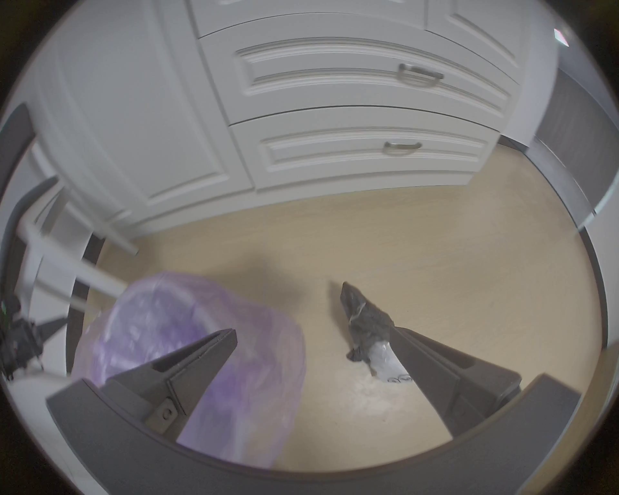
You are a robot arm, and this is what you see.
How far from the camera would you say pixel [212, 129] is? 27.0 centimeters
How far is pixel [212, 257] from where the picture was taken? 43.5 centimeters
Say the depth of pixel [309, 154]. 36.7 centimeters
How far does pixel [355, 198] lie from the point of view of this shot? 49.4 centimeters
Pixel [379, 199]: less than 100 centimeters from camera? Yes
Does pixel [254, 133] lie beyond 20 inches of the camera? No
